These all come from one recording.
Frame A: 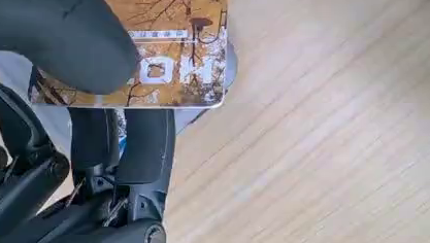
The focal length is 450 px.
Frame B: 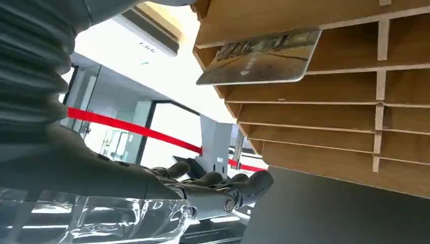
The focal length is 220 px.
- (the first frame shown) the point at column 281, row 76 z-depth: 9 in
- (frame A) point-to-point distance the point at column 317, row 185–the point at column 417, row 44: 3 in
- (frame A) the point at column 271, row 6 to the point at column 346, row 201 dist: 4 in
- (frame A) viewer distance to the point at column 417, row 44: 9 in
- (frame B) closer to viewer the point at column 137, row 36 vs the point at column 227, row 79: the point at column 227, row 79
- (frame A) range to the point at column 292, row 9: 9 in
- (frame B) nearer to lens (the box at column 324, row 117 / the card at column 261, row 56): the card
